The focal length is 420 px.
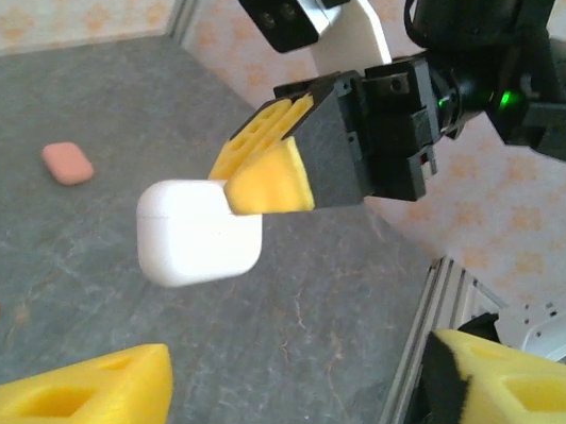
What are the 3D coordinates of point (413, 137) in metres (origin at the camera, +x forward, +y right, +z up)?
(0.195, 0.061, 0.035)

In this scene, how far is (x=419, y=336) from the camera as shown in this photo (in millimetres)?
640

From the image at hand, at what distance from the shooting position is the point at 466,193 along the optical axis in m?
0.761

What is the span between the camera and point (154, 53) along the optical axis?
0.785 metres

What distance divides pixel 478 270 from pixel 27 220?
0.758 metres

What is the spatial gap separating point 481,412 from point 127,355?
6.7 cm

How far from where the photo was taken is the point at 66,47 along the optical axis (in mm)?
670

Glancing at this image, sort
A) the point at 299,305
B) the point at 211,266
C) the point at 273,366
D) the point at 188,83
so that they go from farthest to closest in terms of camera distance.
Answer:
1. the point at 188,83
2. the point at 299,305
3. the point at 273,366
4. the point at 211,266

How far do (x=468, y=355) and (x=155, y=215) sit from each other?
0.121 meters

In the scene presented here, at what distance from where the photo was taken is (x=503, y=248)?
0.771m

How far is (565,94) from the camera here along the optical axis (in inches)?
9.31

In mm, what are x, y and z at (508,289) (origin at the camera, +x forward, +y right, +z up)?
(804, 437, -150)

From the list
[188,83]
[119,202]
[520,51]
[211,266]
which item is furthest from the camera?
[188,83]

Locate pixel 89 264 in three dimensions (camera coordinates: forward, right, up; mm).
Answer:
(457, -209, -56)

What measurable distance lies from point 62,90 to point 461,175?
67.0 cm

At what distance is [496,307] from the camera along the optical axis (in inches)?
31.13

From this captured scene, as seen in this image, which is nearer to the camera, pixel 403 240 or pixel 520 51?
pixel 520 51

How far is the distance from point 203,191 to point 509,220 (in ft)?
2.372

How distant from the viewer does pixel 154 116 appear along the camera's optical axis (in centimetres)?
66.7

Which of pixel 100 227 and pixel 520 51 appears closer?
pixel 520 51

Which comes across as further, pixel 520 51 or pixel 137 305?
pixel 137 305

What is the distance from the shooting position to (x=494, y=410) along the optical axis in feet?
0.221

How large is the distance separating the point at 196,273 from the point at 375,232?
61.9cm
